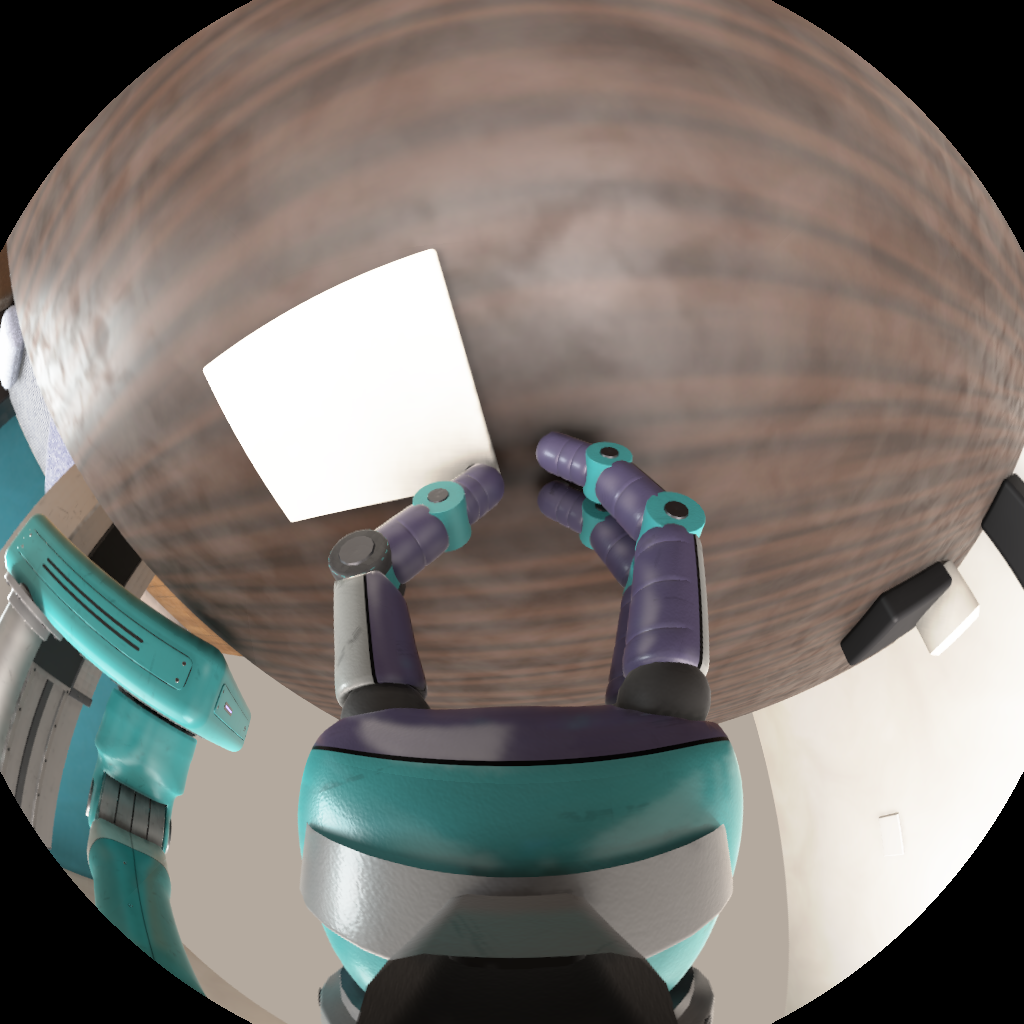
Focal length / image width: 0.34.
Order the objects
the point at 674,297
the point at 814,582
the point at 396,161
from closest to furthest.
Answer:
the point at 396,161 → the point at 674,297 → the point at 814,582

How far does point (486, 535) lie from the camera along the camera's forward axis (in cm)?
14.4

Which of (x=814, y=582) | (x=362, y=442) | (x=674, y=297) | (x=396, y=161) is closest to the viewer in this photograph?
(x=396, y=161)

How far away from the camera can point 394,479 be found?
121 millimetres

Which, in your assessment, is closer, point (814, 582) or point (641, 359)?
point (641, 359)

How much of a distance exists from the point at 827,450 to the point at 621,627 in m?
0.137

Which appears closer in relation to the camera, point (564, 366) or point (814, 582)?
point (564, 366)

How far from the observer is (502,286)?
0.082 meters

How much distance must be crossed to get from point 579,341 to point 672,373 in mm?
33

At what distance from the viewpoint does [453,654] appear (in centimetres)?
21.6

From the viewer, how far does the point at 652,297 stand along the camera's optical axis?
3.24 inches

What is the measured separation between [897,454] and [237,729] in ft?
2.105

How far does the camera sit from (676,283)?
0.078m

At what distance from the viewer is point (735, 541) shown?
0.148m

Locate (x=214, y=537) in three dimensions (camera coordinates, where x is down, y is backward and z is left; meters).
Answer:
(0.015, -0.148, 0.172)

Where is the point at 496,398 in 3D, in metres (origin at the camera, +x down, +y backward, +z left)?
(-0.036, -0.105, 0.005)

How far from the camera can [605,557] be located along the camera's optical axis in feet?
0.326

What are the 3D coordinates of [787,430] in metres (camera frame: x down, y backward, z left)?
(-0.033, -0.107, -0.113)

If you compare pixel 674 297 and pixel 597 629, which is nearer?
pixel 674 297

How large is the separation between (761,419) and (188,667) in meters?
0.390

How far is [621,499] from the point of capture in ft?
0.273

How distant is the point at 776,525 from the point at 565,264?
15.6 cm

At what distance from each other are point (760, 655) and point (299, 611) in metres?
0.388
